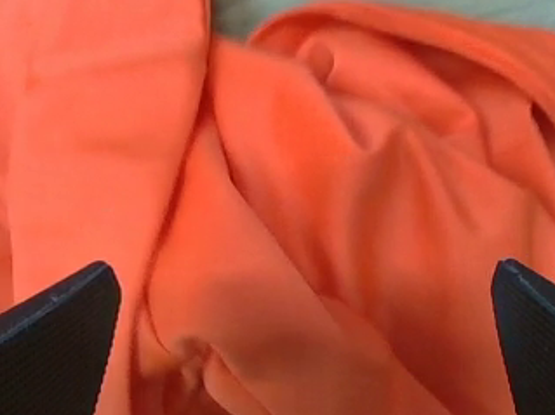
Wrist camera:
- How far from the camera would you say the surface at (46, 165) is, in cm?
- It's about 23 cm away.
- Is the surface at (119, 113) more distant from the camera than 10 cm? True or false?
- true
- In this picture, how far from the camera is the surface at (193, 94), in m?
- I'd say 0.22 m.
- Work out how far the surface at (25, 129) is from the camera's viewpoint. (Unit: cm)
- Depth: 23 cm.
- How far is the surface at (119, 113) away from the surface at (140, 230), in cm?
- approx 4 cm
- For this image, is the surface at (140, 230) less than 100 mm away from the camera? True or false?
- false
